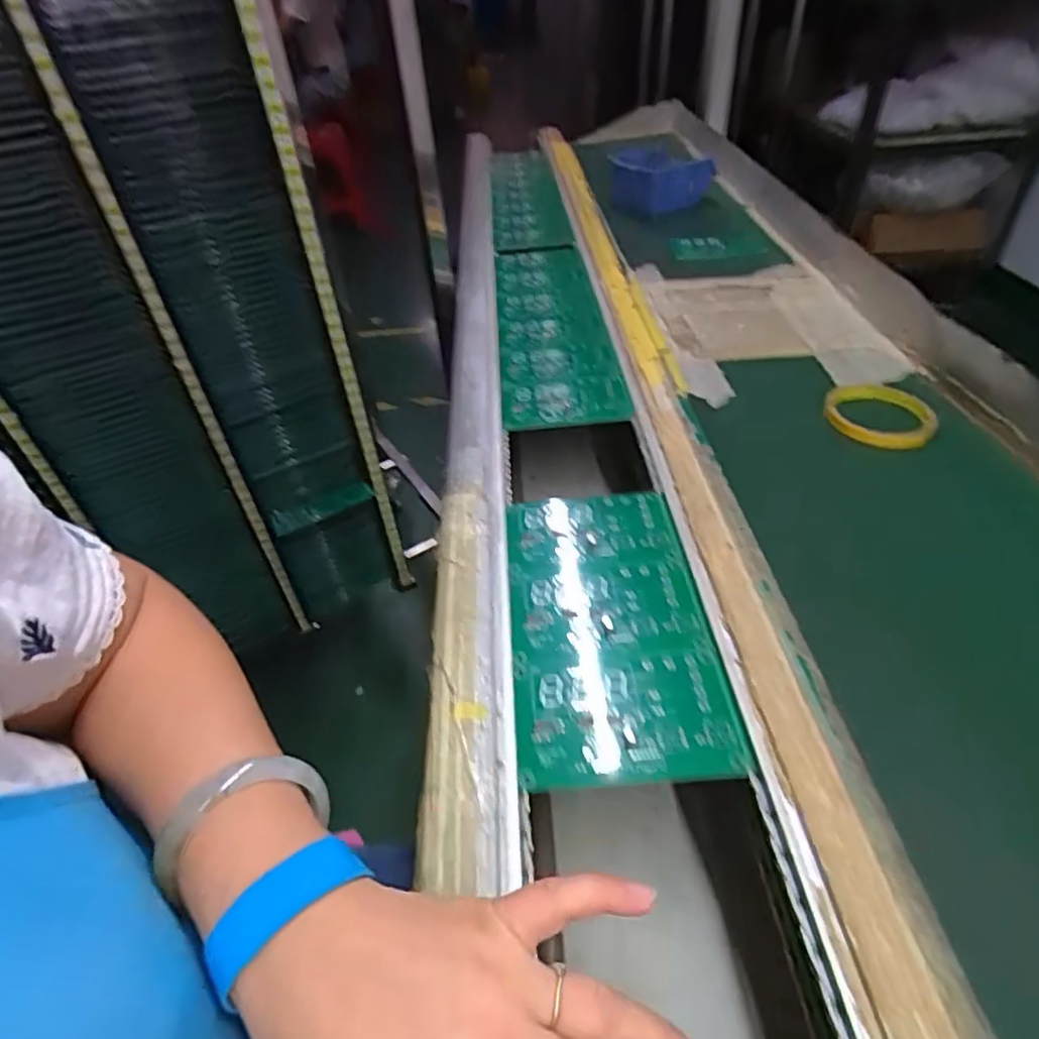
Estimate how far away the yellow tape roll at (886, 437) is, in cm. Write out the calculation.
Edges: (823, 407), (938, 426)
Actual span: about 10.0 cm
Apparent span = sqrt((938 - 823)^2 + (426 - 407)^2) = 117 px
Focal length: about 620 px
Depth = focal length * actual span / apparent span = 620 * 10.0 / 117 = 53.0 cm
